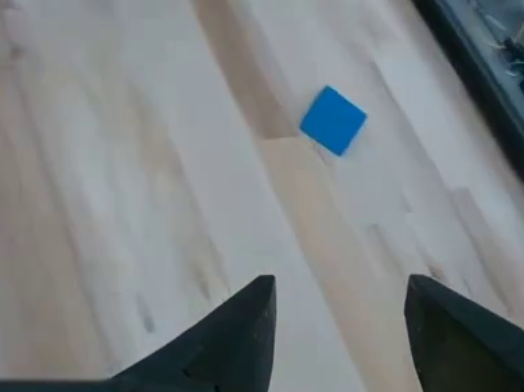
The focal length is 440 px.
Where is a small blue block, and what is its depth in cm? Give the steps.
Position in the image: (334, 119)
Endpoints: (310, 104), (356, 138)
Apparent size = sqrt((356 - 310)**2 + (138 - 104)**2) = 57 px
Real size ~ 3.4 cm
Distance from the camera = focal length * real size / apparent size = 440 * 3.4 / 57 = 26.2 cm
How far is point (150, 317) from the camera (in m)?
0.169
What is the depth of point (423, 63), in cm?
36.3
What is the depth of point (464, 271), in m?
0.271
